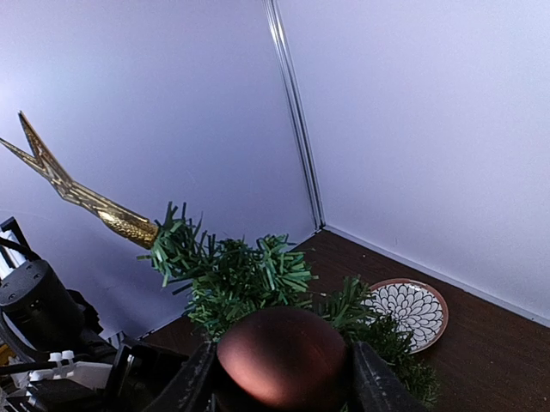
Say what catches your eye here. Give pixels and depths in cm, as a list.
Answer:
- patterned plate (409, 312): 55.6 cm
- dark brown ball ornament (282, 356): 7.4 cm

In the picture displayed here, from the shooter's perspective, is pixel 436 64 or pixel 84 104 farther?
pixel 84 104

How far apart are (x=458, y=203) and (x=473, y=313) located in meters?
0.244

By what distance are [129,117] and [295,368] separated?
0.668 m

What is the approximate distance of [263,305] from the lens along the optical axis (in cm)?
14.1

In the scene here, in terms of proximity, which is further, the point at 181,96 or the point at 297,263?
the point at 181,96

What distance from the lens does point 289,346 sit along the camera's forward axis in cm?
7.6

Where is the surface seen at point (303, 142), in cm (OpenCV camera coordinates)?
(7.5, -18.6, 87.5)

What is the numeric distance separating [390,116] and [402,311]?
1.414 feet

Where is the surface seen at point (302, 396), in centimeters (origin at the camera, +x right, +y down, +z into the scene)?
(0.7, 5.3, 6.8)

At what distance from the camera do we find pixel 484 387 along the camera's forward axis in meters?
0.355

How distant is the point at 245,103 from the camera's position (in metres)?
0.751

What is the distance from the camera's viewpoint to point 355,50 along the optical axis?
1.923 feet

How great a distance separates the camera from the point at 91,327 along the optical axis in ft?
0.768

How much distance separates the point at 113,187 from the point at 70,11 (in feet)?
1.422

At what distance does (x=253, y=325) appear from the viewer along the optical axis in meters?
0.084

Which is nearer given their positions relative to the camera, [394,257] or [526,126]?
[526,126]

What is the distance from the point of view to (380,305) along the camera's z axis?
59.9cm
